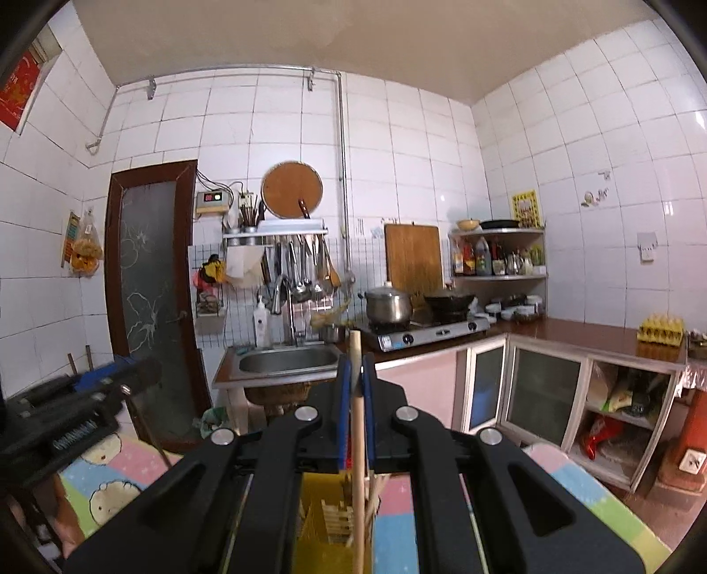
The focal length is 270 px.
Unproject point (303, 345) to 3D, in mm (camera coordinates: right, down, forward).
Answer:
(-281, 308, 1458)

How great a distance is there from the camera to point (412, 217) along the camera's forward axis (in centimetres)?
183.7

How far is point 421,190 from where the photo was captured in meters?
1.863

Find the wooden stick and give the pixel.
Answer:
(356, 424)

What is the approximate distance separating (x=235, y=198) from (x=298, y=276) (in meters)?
0.602

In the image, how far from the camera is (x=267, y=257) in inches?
57.24

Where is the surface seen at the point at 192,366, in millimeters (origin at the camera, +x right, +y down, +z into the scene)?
(-971, 458, 1377)

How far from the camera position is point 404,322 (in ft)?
4.484

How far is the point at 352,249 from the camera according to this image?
1.678 meters

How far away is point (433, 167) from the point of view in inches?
74.91

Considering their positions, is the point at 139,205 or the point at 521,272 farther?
the point at 521,272

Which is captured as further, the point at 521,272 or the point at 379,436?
the point at 521,272

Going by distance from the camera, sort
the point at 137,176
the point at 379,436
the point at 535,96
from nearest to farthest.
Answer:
the point at 379,436, the point at 137,176, the point at 535,96

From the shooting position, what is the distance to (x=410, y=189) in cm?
183.1

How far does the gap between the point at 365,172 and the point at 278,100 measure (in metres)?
0.813

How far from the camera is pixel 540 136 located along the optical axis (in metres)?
1.463

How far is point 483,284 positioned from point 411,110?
60.76 inches

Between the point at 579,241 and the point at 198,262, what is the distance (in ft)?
7.925
